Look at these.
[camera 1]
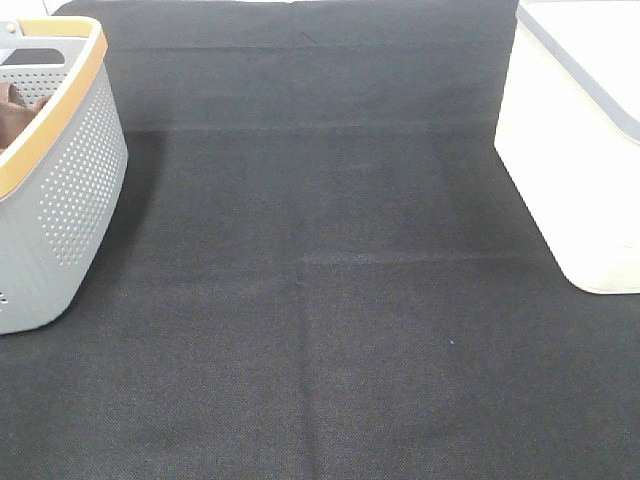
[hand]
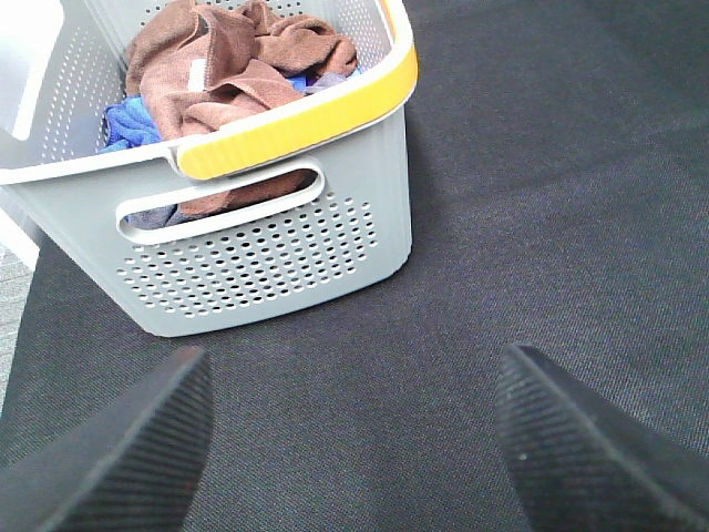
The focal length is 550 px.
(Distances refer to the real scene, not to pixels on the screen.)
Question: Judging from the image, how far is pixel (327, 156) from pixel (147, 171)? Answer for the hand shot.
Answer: Approximately 9.6 centimetres.

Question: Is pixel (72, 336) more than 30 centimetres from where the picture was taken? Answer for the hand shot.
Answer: Yes.

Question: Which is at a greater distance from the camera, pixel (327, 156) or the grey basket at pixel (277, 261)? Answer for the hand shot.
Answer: The grey basket at pixel (277, 261).

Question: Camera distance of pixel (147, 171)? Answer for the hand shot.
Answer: Approximately 28.5 centimetres.

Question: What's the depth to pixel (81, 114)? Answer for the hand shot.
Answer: Approximately 46.9 centimetres.

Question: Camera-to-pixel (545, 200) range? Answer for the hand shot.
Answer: Approximately 46.5 centimetres.

